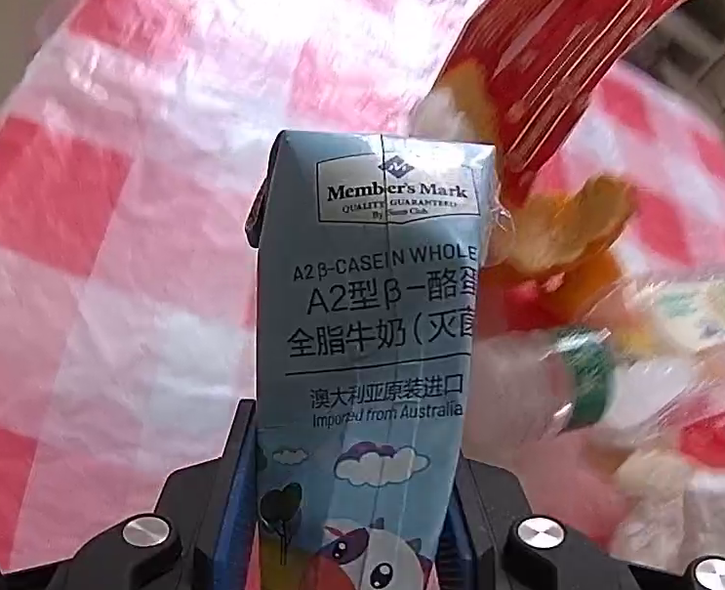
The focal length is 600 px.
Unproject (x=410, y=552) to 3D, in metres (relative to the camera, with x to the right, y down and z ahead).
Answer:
(0.008, 0.041, 0.089)

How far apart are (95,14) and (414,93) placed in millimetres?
163

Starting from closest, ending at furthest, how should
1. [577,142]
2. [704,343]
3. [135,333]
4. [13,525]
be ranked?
1. [13,525]
2. [135,333]
3. [704,343]
4. [577,142]

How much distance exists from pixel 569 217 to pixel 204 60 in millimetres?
170

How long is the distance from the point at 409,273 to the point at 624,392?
129 mm

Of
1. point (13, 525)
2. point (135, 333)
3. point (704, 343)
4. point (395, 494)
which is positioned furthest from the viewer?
point (704, 343)

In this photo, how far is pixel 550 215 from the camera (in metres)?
0.238

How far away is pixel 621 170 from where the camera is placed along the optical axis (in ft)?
1.145

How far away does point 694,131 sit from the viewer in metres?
0.438

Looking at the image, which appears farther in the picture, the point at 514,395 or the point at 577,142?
the point at 577,142

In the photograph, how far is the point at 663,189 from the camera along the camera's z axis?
363 millimetres

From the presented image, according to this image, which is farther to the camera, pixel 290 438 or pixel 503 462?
pixel 503 462

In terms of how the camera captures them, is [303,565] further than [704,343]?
No

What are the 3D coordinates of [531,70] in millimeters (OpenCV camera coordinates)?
(72, -93, 233)

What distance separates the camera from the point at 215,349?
18.6cm

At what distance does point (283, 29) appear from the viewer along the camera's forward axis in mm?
278

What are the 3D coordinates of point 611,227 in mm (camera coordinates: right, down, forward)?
(97, -25, 219)

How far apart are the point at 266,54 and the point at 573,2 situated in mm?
141

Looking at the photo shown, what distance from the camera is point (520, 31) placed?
0.743ft

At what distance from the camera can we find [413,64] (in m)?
0.308

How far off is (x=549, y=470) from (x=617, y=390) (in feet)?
0.152

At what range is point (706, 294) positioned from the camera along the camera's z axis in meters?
0.218
